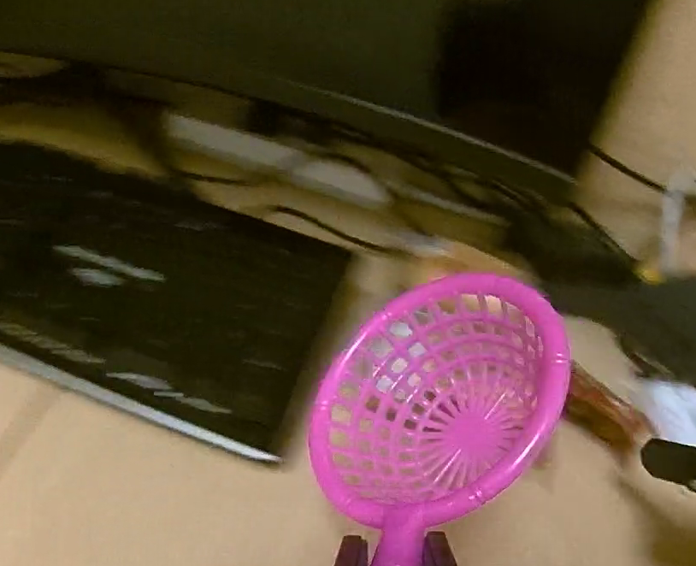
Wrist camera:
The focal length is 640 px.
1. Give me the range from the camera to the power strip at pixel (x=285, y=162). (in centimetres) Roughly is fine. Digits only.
47
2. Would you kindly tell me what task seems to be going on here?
The gripper seems to be holding or moving a pink plastic scoop-like basket above a table.
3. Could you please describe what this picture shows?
A blurry view of a tabletop shows a pink plastic basket with a handle held in a gripper, with a dark flat device, a large screen and tangled cables behind it.
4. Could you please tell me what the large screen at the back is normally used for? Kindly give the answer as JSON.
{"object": "large screen", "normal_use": "displaying video or computer images"}
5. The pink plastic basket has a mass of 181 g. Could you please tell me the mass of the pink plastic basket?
181 g
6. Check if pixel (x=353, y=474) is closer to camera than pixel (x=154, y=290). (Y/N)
Y
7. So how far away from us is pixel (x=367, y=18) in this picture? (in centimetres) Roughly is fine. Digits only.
34
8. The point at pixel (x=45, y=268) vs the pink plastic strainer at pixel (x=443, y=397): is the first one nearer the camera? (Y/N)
N
